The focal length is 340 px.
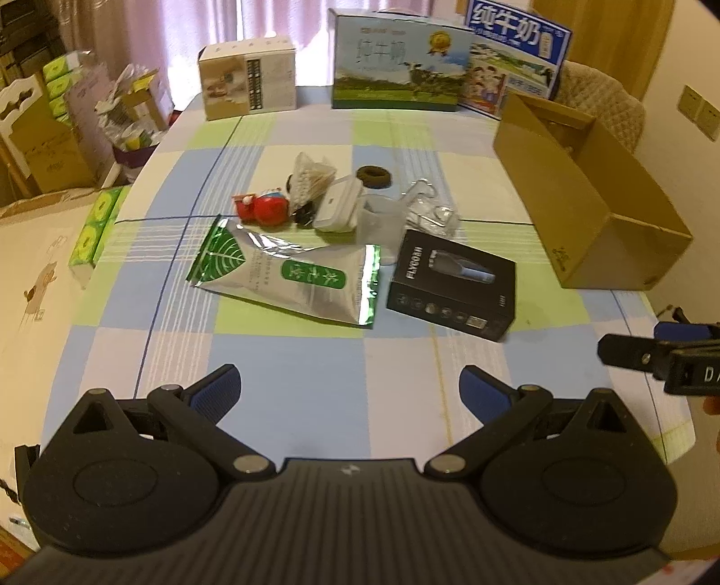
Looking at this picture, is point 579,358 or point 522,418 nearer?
point 522,418

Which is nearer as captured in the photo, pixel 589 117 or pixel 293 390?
pixel 293 390

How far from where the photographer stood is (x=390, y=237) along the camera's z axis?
13.92 inches

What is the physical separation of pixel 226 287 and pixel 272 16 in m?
1.44

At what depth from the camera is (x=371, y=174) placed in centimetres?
46.7

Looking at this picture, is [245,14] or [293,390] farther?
[245,14]

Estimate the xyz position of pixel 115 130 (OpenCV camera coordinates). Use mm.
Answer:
(-796, -529, 841)

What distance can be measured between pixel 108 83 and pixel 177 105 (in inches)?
19.19

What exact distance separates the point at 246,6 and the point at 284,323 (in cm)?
148.6

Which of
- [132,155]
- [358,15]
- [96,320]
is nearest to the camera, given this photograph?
[96,320]

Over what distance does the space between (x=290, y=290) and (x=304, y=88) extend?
1.908 feet

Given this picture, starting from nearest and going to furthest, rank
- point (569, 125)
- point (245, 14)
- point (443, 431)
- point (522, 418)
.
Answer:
point (522, 418) → point (443, 431) → point (569, 125) → point (245, 14)

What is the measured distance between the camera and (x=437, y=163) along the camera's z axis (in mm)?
513

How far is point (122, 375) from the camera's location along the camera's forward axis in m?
0.27

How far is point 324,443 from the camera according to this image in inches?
10.14

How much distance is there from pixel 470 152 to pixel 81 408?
628 mm

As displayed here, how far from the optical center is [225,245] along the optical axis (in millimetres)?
331

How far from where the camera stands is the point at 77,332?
0.29 metres

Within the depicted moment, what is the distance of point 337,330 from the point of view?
1.060 feet

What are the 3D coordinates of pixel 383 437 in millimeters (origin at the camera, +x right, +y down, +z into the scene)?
(28, 128, 263)

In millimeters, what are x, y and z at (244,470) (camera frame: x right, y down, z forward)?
(-21, 37, 57)

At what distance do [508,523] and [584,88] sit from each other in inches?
38.42

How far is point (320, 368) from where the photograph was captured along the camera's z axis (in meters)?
0.30
